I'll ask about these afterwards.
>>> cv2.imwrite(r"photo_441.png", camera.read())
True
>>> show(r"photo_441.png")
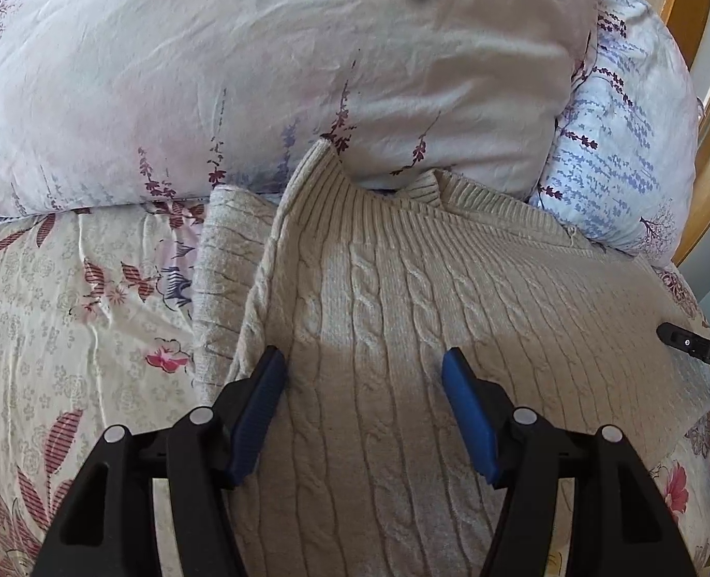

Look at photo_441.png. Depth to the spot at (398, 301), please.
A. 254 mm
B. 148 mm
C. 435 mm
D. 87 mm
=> B
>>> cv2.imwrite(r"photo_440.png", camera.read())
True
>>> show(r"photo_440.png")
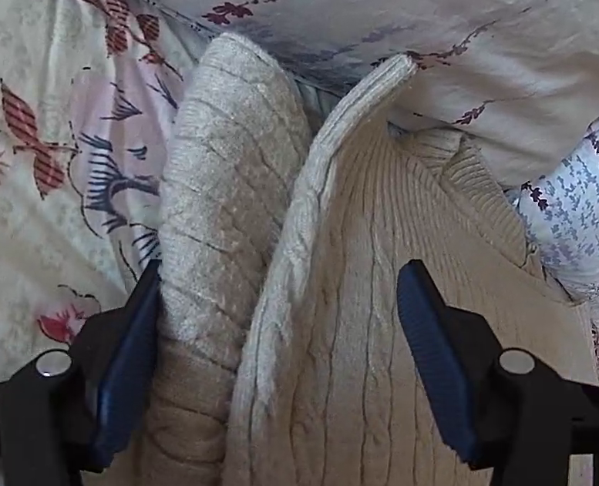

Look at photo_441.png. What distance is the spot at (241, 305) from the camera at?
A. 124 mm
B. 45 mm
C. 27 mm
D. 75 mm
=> A
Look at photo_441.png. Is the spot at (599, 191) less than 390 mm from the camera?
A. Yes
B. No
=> A
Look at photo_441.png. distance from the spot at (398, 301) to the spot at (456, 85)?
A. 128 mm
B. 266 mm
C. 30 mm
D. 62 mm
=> A
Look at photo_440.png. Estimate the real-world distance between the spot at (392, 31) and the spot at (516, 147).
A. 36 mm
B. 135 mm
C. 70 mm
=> B
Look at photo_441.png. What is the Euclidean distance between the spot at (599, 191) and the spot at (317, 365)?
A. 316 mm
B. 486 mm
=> A
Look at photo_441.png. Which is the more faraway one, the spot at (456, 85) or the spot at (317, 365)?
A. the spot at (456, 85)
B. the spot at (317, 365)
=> A
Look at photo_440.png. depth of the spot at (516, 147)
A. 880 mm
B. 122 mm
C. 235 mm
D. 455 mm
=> C
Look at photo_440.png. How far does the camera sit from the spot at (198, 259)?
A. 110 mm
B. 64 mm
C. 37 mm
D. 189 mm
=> A
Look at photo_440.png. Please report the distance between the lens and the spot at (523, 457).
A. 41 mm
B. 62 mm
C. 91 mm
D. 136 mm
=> B
